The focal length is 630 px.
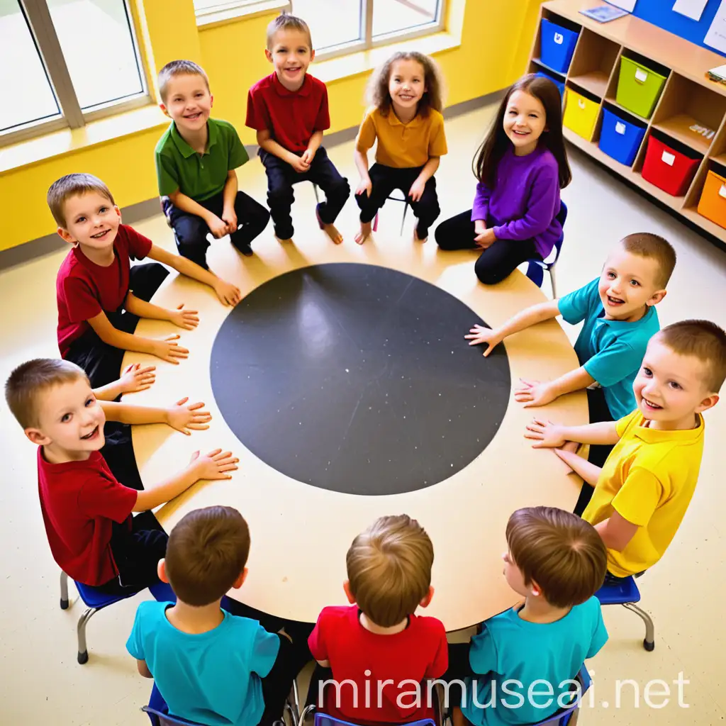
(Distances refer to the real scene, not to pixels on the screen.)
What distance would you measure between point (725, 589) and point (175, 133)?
9.78 feet

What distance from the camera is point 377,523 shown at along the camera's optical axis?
162 centimetres

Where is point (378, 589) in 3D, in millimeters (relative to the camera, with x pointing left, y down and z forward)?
(-36, 534, 1491)

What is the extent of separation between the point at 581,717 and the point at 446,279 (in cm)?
176

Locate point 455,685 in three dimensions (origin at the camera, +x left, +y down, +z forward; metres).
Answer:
(-0.27, 0.95, 1.87)

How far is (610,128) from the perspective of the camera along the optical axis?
4223mm

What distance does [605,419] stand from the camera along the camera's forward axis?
95.2 inches

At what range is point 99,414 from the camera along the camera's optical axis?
1824 millimetres

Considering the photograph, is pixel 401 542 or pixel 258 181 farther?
pixel 258 181

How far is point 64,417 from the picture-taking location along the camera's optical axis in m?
1.78

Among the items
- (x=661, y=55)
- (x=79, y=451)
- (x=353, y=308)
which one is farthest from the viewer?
(x=661, y=55)

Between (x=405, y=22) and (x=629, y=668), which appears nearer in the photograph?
(x=629, y=668)

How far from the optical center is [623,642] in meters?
2.42

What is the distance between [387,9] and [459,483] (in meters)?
4.24

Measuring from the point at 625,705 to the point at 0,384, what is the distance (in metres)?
3.08

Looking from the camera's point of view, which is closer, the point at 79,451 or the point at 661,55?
the point at 79,451

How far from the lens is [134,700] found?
2.22 metres

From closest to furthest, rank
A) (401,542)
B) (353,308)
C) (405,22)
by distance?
(401,542) < (353,308) < (405,22)

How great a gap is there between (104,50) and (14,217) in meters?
1.21

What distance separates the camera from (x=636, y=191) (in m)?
4.42

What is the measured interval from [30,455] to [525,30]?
4519 millimetres

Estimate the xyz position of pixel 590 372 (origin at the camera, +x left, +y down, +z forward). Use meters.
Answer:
(-0.81, 0.03, 2.25)

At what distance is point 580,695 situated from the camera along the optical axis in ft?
5.46
